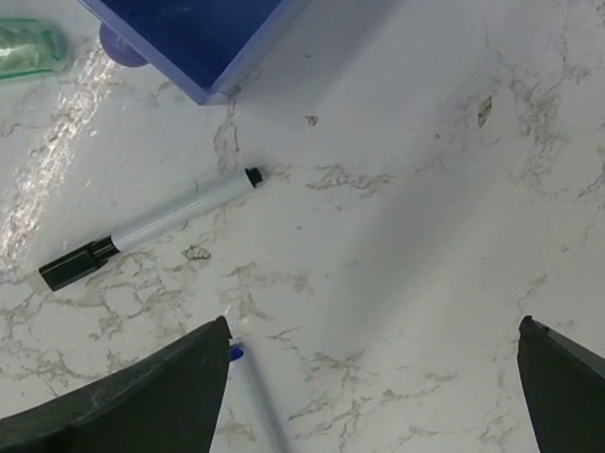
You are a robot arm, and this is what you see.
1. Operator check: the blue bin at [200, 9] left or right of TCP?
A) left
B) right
A
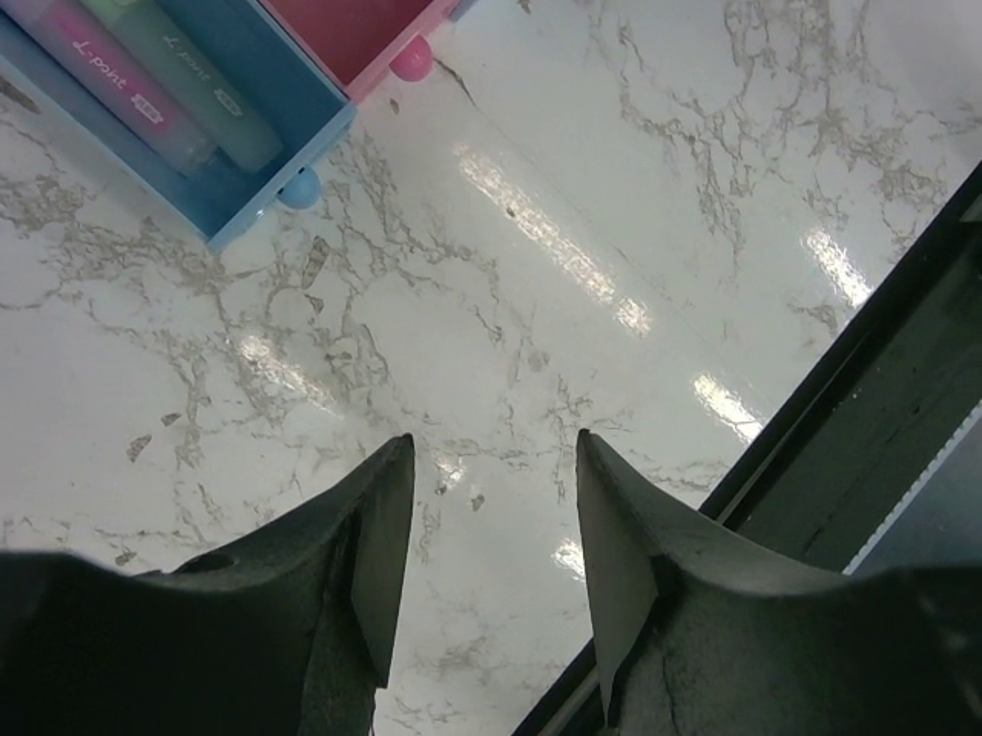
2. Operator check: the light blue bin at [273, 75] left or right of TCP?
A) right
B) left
B
